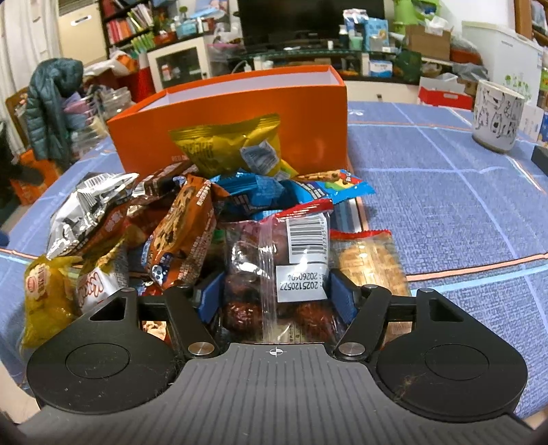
At what distance from the camera does pixel (288,426) appear? About 0.036 m
Could you estimate how far pixel (315,179) is from the camera? About 0.218 m
Pixel (81,292) or pixel (90,118): which one is farther away from the camera? Pixel (90,118)
